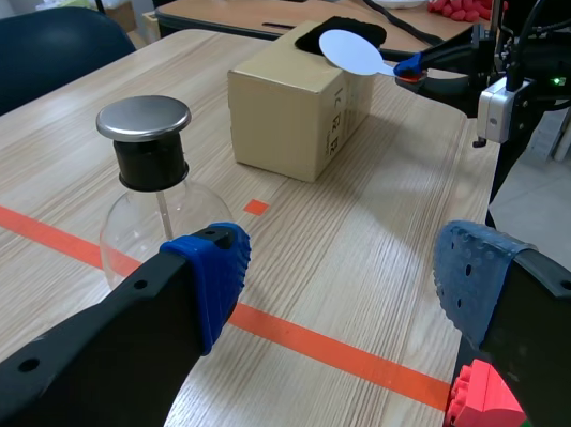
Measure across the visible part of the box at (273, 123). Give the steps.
Physical span ~ 14.1 cm
Endpoints: (237, 161), (331, 65)
Span in the image = sqrt((331 - 237)**2 + (161 - 65)**2) = 134 px
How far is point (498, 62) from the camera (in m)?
0.367
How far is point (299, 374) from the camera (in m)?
0.282
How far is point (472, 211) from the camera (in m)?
0.408
